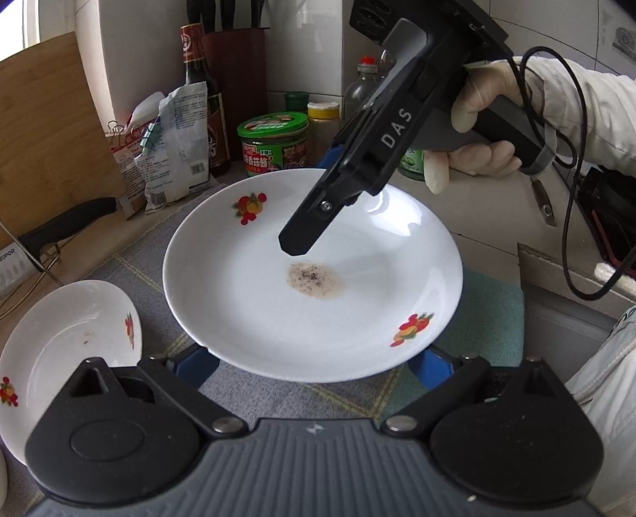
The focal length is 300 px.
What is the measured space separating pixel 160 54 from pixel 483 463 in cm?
55.8

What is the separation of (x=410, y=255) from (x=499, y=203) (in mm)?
316

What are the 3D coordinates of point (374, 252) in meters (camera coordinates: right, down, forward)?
(0.041, -0.008, 0.198)

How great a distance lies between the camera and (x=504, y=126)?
147mm

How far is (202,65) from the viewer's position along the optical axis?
0.327m

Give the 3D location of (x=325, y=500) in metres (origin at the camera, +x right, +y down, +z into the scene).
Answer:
(0.002, 0.040, 0.039)

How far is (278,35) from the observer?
1.280 feet

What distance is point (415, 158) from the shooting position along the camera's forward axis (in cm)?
39.5

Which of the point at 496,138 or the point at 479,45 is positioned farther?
the point at 496,138

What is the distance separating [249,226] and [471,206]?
0.320 meters

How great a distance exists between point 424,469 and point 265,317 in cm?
12.1

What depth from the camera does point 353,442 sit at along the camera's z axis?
54 mm

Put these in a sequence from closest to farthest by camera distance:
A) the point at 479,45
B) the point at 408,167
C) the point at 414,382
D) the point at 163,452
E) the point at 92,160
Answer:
1. the point at 163,452
2. the point at 479,45
3. the point at 414,382
4. the point at 92,160
5. the point at 408,167

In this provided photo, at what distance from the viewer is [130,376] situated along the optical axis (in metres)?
0.080

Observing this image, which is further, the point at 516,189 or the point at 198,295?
the point at 516,189

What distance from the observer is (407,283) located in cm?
16.9

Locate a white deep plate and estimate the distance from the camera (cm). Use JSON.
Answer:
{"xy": [318, 314], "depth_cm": 15.9}

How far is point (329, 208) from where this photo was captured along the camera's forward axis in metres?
0.139
